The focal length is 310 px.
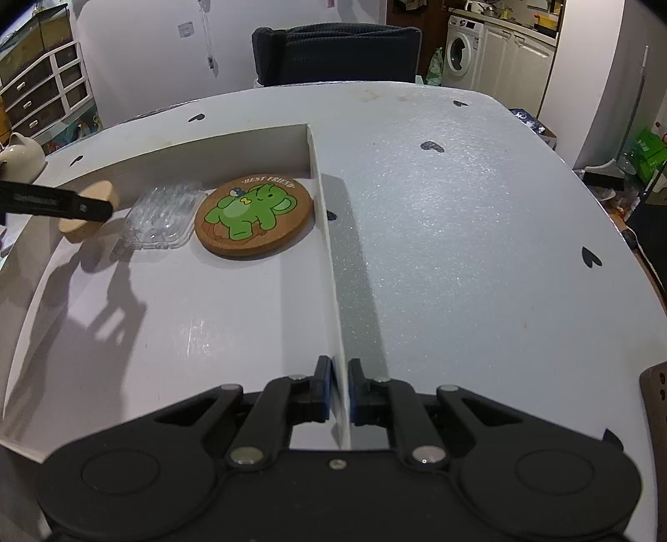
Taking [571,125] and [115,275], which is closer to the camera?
[115,275]

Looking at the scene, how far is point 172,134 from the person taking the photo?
1.200 feet

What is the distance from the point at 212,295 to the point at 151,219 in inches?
4.34

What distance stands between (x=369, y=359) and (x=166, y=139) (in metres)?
0.413

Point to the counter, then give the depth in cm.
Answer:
(479, 217), 24.7 cm

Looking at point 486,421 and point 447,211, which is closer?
point 486,421

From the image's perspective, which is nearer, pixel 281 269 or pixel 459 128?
pixel 281 269

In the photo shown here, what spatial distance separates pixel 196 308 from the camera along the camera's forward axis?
19.2 centimetres

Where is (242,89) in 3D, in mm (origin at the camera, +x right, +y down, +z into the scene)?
(-356, -725, 919)

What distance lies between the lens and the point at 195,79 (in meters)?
0.849

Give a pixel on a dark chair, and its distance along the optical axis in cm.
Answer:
(337,54), 52.3 cm

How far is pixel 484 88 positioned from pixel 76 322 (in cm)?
261.3

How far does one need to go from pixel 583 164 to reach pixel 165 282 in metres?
1.815

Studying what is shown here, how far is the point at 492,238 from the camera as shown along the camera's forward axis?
232 millimetres

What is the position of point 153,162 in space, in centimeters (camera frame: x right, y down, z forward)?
(-18.2, -12.3, 24.4)

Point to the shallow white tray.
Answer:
(324, 259)

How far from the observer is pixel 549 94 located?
1190mm

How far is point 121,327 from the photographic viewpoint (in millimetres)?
182

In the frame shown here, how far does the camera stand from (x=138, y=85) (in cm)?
80.0

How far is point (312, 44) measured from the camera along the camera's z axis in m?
0.501
